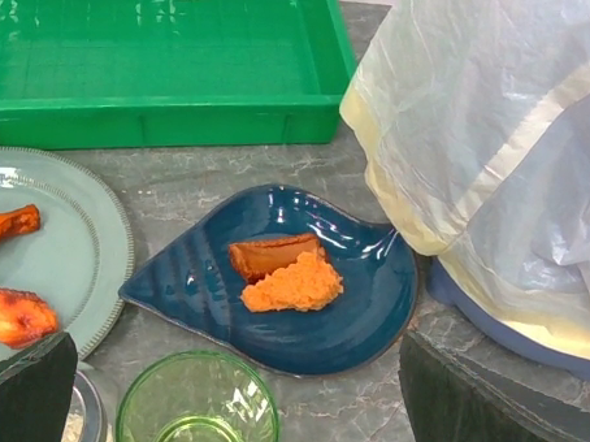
Along the gripper's pointing direction, how far is the fingertip plane from the blue dish @ (187, 285)? No need to be exact.

Roughly 7 inches

How far does the hand need to go straight ahead to be even with the teal plate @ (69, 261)? No need to be exact.

Roughly 8 inches

how far left-right is the teal plate relative to the hand
No need to be exact.

5 inches left

